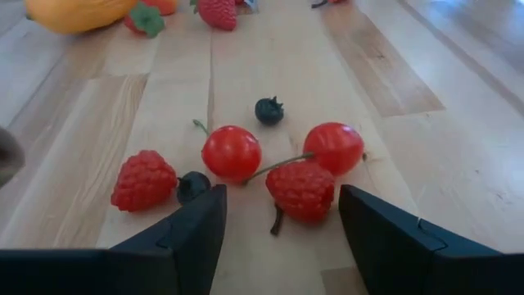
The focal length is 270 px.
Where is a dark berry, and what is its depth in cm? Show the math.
Position in the image: (268, 110)
Edges: (267, 98), (272, 125)
Size in the image = sqrt((272 - 267)^2 + (125 - 98)^2) = 27 px
Physical size: about 1.5 cm
Depth = focal length * physical size / size in the image = 270 * 1.5 / 27 = 15.0 cm
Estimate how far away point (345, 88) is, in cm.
16.3
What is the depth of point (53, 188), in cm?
12.7
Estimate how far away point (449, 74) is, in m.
0.166
